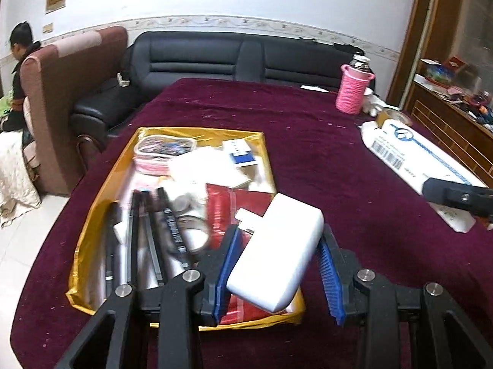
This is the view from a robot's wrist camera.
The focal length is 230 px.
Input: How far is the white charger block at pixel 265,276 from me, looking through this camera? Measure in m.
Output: 0.08
